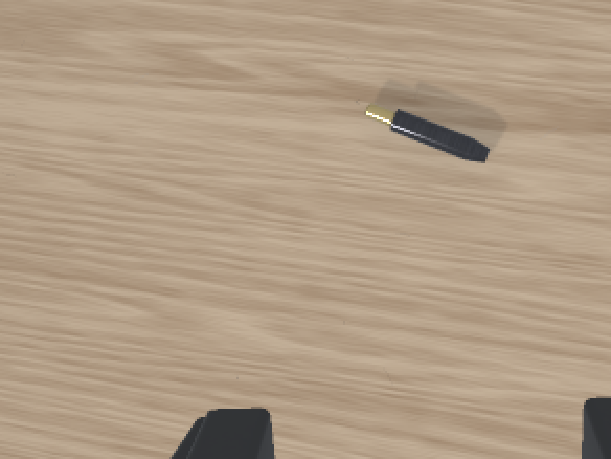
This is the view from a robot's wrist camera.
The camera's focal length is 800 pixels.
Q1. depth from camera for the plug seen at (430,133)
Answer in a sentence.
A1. From the viewpoint of this photo, the plug seen at (430,133) is 27.9 centimetres away.

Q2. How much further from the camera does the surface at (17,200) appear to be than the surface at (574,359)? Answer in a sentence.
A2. Depth-wise, the surface at (17,200) exceeds the surface at (574,359) by 5.0 centimetres.

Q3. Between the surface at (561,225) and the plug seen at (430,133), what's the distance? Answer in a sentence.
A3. In the real scene, the surface at (561,225) and the plug seen at (430,133) are separated by 5.8 centimetres, point to point.

